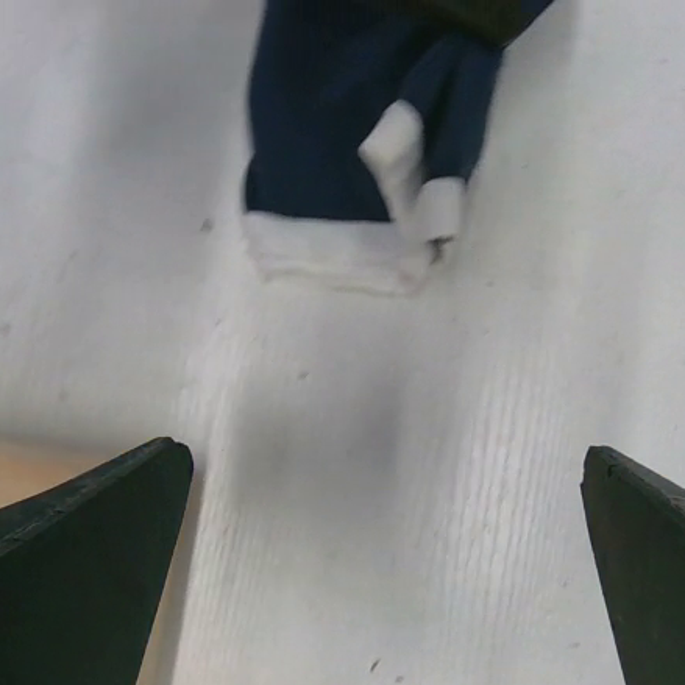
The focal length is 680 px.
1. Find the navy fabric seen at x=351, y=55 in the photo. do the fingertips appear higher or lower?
Lower
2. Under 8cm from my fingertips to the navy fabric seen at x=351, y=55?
No
